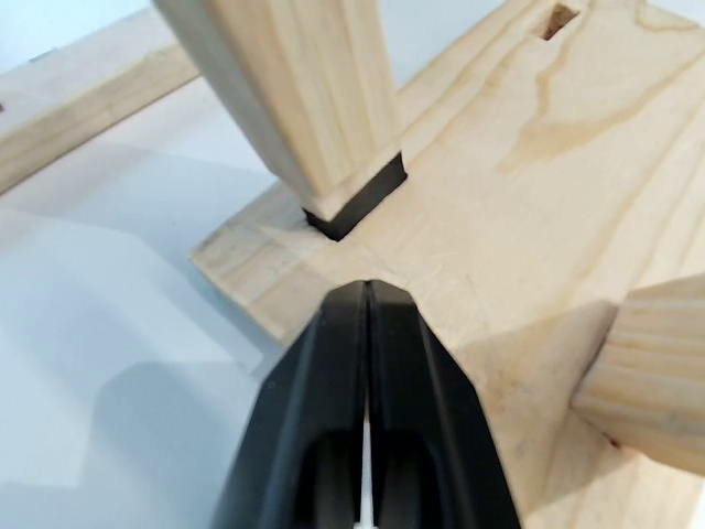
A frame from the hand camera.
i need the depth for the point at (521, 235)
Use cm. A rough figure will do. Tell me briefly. It's roughly 11 cm from the lens.
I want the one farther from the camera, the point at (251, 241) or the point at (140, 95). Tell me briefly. I think the point at (140, 95).
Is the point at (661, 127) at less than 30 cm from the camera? Yes.
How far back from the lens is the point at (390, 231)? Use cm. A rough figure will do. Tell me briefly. Its depth is about 12 cm.
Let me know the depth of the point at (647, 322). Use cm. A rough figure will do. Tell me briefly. I'd say 9 cm.
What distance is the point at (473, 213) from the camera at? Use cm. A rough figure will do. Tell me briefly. Depth: 12 cm.
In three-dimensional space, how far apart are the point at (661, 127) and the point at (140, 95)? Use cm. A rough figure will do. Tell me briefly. Roughly 24 cm in a straight line.
